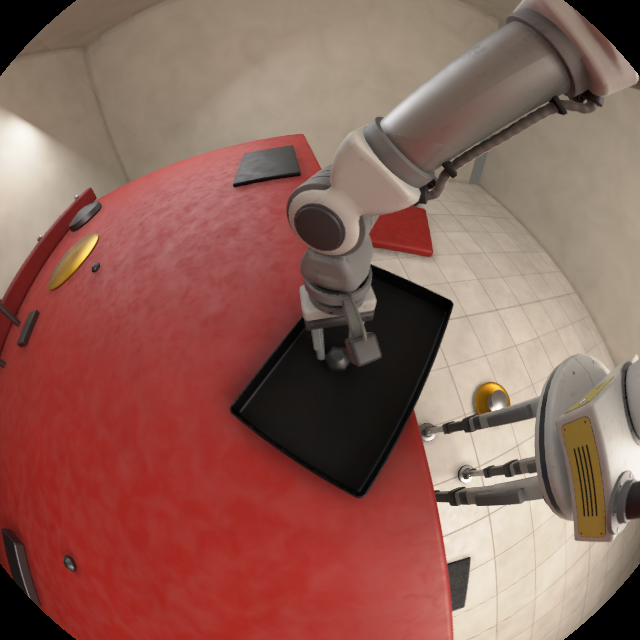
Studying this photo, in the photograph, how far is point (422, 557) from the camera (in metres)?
0.200

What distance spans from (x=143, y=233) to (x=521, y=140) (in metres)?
3.621

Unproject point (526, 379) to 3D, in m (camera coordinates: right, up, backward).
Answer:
(1.326, -0.382, -1.126)

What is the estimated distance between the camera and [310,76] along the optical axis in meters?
1.489

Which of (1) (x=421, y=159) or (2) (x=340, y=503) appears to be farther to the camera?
(2) (x=340, y=503)

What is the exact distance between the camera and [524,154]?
5.343 feet

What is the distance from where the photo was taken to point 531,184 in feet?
5.656

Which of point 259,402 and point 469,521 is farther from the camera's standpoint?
point 469,521

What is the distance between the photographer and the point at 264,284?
0.486 metres

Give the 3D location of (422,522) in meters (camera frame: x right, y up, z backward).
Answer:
(0.143, -0.283, -0.234)

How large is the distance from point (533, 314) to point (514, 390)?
0.745 m

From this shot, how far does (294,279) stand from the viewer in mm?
489

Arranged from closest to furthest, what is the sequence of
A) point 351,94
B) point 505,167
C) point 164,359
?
point 164,359 → point 351,94 → point 505,167

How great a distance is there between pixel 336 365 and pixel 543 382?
167.9 centimetres

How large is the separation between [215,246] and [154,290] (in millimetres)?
196

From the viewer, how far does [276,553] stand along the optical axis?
0.720 ft

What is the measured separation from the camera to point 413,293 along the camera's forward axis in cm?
44.4

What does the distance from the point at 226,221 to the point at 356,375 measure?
1.882 ft

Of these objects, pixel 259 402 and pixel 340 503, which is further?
pixel 259 402

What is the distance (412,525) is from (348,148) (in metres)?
0.415

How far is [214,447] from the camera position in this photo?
1.017 ft

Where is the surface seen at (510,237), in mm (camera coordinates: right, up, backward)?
(2045, 886, -1933)

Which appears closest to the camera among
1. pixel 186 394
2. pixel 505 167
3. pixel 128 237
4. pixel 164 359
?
pixel 186 394
